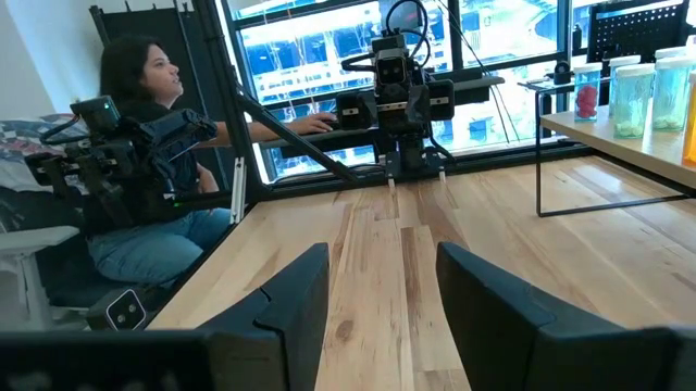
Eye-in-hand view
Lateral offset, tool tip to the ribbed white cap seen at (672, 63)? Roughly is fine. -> My estimate is 0.26 m right.
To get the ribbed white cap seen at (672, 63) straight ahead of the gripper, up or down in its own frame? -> Go up.
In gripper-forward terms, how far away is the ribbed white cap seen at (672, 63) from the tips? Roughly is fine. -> Estimated 0.22 m.
